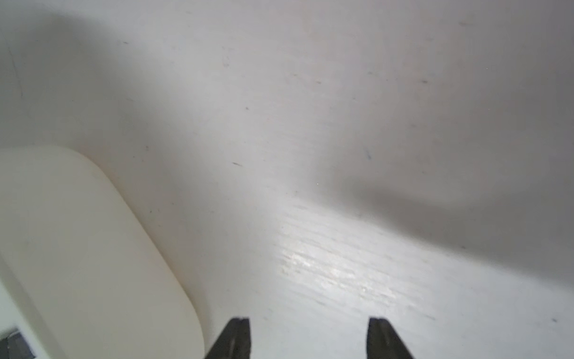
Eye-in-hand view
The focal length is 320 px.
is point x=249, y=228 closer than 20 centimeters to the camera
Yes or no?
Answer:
yes
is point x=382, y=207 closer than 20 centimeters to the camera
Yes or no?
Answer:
yes
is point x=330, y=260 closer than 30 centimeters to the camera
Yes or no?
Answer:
yes
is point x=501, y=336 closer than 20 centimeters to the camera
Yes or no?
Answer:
yes
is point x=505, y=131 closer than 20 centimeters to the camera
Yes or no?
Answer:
yes
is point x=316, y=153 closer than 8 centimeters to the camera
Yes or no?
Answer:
no
